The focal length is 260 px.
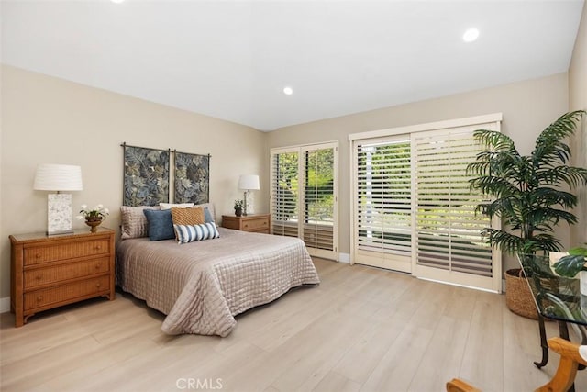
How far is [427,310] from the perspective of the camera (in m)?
2.62

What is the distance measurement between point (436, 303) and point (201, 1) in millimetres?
3772

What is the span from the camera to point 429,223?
11.5 ft

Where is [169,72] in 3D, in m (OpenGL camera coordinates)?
(-1.54, 1.53, -3.23)

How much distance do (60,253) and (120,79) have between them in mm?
2066

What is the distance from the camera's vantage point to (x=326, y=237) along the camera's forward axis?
457 cm

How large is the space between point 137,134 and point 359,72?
3.07 metres

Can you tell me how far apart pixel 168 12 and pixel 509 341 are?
4.10 metres

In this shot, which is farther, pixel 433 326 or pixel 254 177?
pixel 254 177

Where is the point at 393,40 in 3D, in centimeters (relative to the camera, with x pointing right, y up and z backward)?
(105, 162, -273)

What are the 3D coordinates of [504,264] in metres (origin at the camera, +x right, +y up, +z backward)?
(2.50, -0.81, -3.08)

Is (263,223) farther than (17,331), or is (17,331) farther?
(263,223)

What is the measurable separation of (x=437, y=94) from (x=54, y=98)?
459cm

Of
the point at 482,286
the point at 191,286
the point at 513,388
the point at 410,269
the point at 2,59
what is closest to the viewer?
the point at 513,388

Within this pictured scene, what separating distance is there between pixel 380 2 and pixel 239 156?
3332mm

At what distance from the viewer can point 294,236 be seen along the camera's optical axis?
16.1 ft

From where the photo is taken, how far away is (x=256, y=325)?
7.61 feet

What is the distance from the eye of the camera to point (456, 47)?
2.70m

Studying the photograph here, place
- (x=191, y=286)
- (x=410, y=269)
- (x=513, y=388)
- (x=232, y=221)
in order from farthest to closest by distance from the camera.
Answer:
(x=232, y=221)
(x=410, y=269)
(x=191, y=286)
(x=513, y=388)

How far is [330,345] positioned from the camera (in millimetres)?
2016

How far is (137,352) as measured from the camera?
1911 millimetres

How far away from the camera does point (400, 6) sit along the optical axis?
233cm
